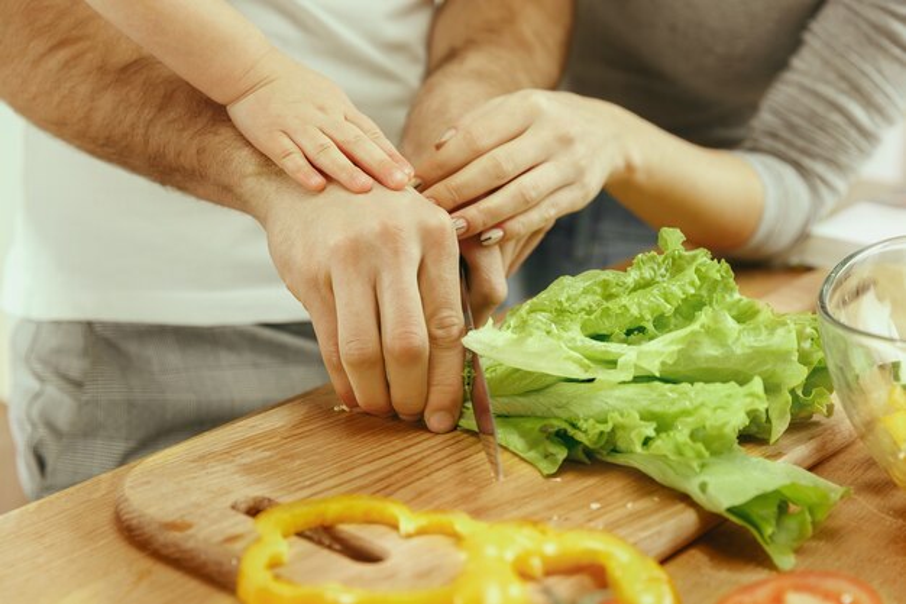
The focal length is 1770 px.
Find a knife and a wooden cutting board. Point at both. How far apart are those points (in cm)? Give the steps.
Knife: pixel (479, 387), depth ≈ 88.6 cm
Wooden cutting board: pixel (401, 468), depth ≈ 86.4 cm
Gap in the image plane ≈ 5.5 cm
Depth gap = 88.6 - 86.4 = 2.2 cm
Distance = sqrt(gap in the image plane^2 + depth gap^2) = sqrt(5.5^2 + 2.2^2) = 5.9 cm
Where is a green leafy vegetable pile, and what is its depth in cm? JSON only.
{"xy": [666, 386], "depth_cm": 86.3}
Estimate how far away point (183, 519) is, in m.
0.819
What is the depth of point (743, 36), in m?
1.273
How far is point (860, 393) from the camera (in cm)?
82.3
